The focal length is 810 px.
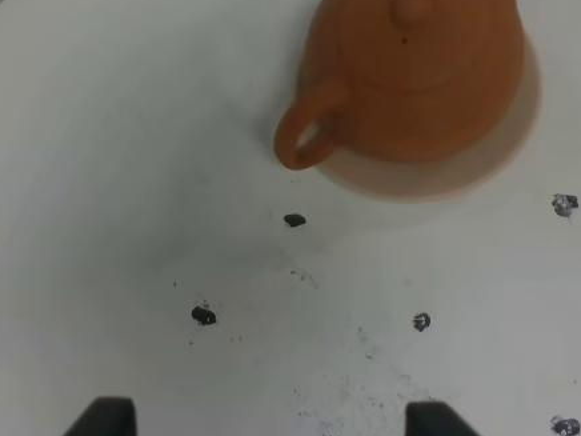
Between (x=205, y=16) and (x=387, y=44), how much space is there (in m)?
0.133

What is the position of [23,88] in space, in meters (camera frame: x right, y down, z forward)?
(-0.143, -0.069, 0.428)

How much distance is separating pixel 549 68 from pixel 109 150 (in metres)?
0.213

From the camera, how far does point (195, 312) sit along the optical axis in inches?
14.53

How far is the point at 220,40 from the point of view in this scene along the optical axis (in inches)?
16.33

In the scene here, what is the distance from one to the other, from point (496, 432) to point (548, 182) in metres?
0.109

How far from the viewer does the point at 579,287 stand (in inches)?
13.48

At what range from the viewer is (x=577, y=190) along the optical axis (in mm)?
356

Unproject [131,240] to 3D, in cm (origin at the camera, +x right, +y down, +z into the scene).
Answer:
(-7.7, 1.1, 38.7)

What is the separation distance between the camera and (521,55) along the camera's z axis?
13.62 inches

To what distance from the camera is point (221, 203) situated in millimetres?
385

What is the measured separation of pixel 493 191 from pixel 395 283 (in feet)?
0.195

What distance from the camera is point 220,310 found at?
367mm

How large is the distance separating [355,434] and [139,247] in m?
0.133

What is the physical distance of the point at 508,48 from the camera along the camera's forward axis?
1.091 feet

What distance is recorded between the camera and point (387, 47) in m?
0.323

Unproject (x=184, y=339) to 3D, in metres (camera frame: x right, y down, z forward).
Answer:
(-0.048, 0.055, 0.366)

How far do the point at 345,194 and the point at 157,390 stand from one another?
12.3cm
